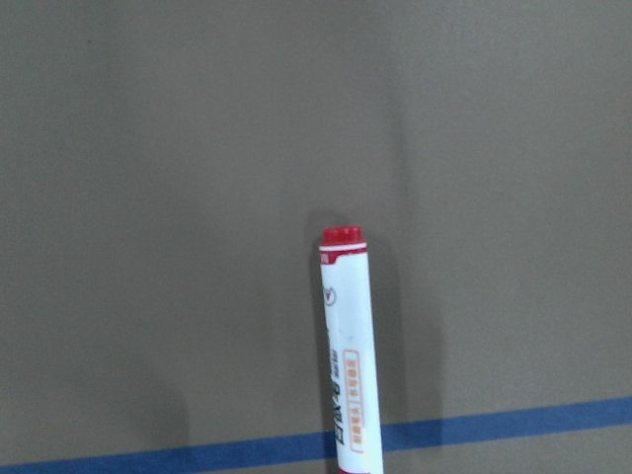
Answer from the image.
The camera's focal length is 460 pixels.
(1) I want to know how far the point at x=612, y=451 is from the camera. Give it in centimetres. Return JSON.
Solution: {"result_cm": 16.1}
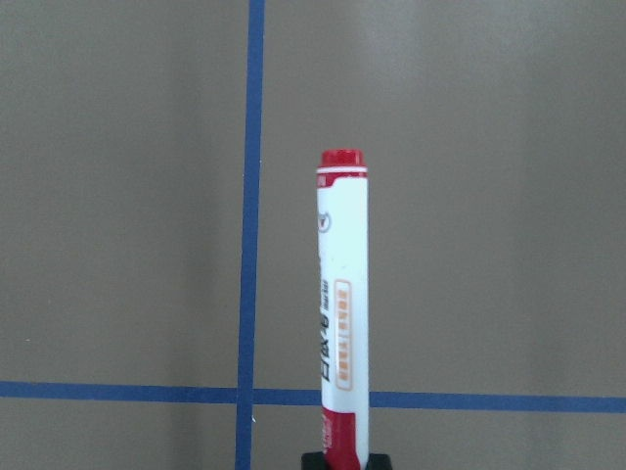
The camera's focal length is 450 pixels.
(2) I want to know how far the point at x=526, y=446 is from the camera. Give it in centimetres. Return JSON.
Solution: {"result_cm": 28.9}
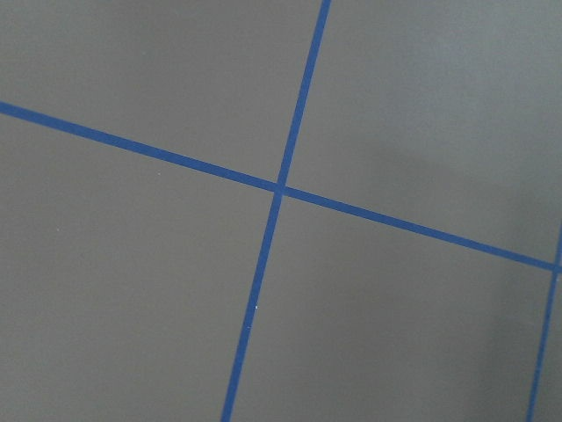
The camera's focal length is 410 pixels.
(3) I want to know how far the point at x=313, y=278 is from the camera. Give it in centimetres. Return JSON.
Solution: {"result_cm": 45.1}
